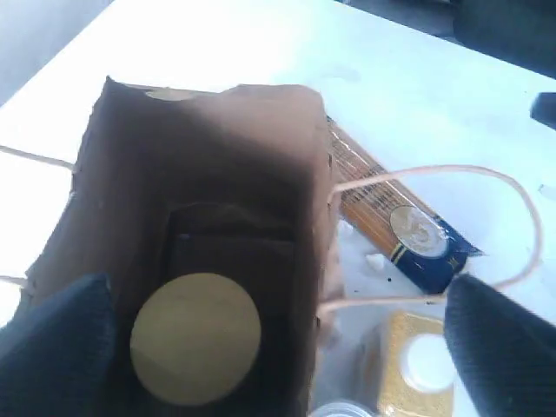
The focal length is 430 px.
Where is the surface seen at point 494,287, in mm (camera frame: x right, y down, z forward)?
(245, 111, 486)

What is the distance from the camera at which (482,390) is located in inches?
3.99

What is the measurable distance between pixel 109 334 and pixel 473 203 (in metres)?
0.520

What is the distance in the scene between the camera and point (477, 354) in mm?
104

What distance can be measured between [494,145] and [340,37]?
288 millimetres

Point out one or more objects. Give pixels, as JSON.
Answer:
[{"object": "jar", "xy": [195, 337]}]

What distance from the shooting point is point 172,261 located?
47.6cm

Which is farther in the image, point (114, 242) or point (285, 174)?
point (285, 174)

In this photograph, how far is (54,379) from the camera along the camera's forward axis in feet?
0.294

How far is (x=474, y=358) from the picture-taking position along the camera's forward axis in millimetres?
105

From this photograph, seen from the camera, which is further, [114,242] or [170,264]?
[170,264]

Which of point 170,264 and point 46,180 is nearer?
point 170,264

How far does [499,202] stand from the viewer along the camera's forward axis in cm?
54.5

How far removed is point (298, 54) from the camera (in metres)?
0.672

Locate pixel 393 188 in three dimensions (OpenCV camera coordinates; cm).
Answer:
(13.7, 0.0, 50.5)

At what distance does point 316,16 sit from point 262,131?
1.599 ft

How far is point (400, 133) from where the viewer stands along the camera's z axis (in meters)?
0.600

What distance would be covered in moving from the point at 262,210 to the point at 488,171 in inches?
12.41
